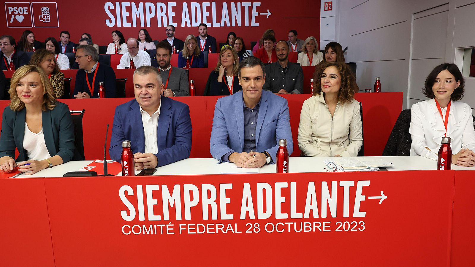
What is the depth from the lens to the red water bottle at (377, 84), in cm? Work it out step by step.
Edges: (377, 77), (377, 92)
Actual span parallel to the image plane ~ 18.5 cm
Apparent span = 92 - 77 = 15 px
Focal length ~ 340 px
Depth = focal length * actual span / apparent span = 340 * 18.5 / 15 = 419.3 cm
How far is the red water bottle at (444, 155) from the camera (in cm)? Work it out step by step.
Edges: (446, 136), (444, 169)
Actual span parallel to the image plane ~ 16.0 cm
Apparent span = sqrt((446 - 444)**2 + (169 - 136)**2) = 33 px
Depth = focal length * actual span / apparent span = 340 * 16.0 / 33 = 164.8 cm
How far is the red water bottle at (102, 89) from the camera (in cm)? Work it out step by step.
Edges: (100, 81), (102, 98)
Actual span parallel to the image plane ~ 18.2 cm
Apparent span = sqrt((102 - 100)**2 + (98 - 81)**2) = 17 px
Depth = focal length * actual span / apparent span = 340 * 18.2 / 17 = 364.0 cm
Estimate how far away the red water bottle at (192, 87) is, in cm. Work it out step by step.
Edges: (192, 79), (192, 96)
Actual span parallel to the image plane ~ 21.6 cm
Apparent span = 96 - 79 = 17 px
Depth = focal length * actual span / apparent span = 340 * 21.6 / 17 = 432.0 cm
